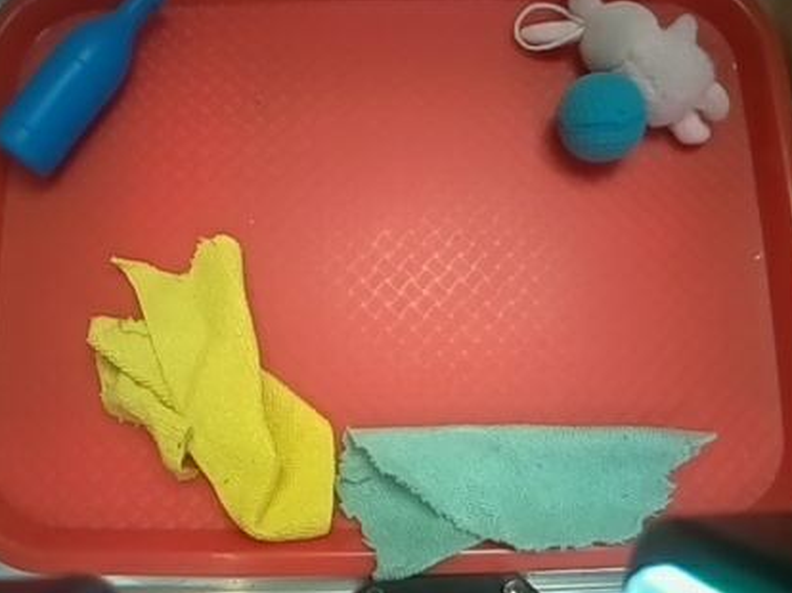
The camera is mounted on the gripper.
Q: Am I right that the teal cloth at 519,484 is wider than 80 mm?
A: No.
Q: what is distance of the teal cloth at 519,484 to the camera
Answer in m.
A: It's about 0.280 m away.
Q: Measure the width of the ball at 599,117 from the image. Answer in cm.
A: Somewhere near 4.0 cm.
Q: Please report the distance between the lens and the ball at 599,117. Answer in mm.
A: Estimated at 280 mm.
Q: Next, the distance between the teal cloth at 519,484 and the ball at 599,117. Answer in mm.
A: I'd say 169 mm.
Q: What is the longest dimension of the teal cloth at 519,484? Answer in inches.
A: Approximately 5.9 in.
